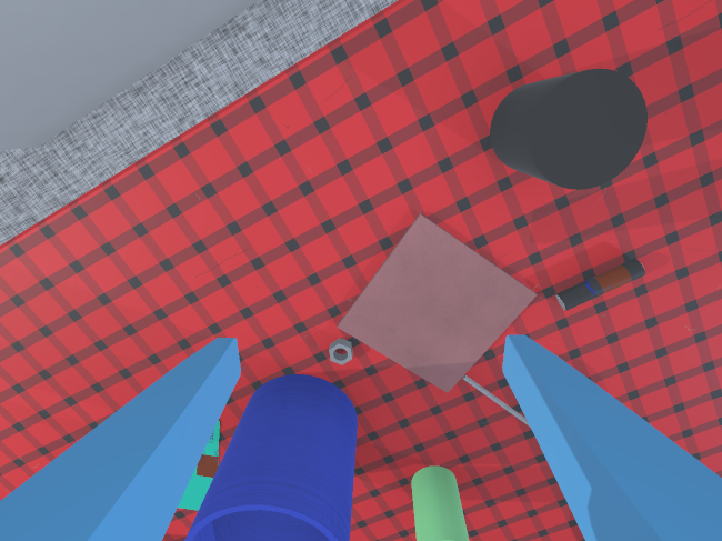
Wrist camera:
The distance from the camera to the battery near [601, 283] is 21 cm.
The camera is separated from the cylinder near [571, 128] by 14 cm.
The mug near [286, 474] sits 18 cm from the camera.
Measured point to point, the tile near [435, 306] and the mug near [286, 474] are 11 cm apart.
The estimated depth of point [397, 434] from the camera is 26 cm.
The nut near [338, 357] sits 24 cm from the camera.
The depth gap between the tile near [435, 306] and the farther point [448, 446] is 4 cm.
